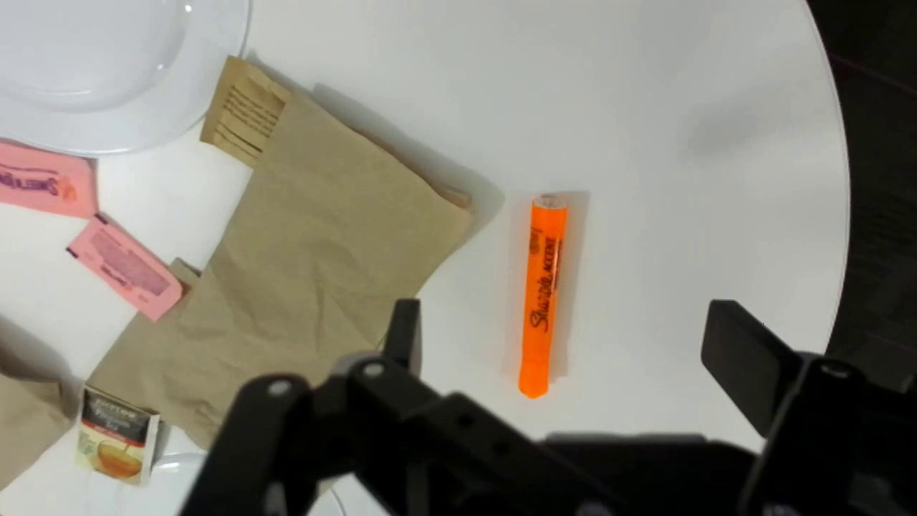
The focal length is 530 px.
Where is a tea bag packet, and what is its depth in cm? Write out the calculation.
Position in the image: (119, 436)
Endpoints: (80, 423), (155, 453)
Size in the image = √((155 − 80)² + (453 − 423)²) = 81 px
True size ≈ 5.1 cm
Distance from the camera = focal length × true size ÷ size in the image = 530 × 5.1 ÷ 81 = 33.4 cm
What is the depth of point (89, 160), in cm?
27.0
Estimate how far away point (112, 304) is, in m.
0.307
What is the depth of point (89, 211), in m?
0.280
